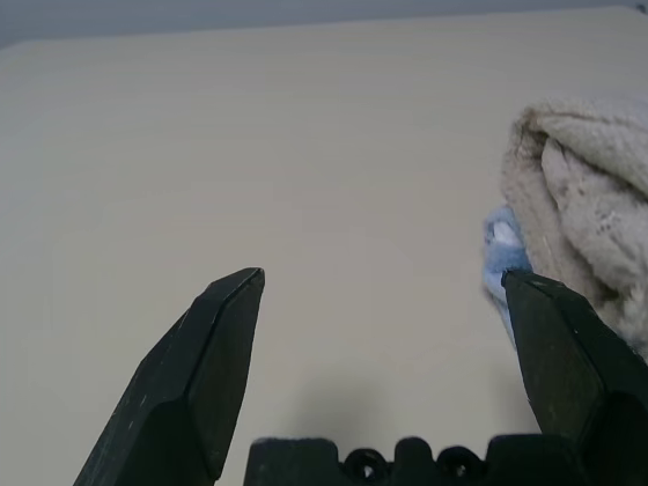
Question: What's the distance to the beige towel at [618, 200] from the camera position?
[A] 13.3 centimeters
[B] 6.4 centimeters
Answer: [A]

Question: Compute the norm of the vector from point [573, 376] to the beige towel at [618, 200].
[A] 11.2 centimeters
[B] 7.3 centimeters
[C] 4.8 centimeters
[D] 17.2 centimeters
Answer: [B]

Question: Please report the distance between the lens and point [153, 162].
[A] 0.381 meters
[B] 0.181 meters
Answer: [A]

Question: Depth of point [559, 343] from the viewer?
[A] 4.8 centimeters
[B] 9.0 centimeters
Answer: [B]

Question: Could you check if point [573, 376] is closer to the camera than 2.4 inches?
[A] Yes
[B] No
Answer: [B]

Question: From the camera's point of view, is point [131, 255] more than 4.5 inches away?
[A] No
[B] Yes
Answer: [B]

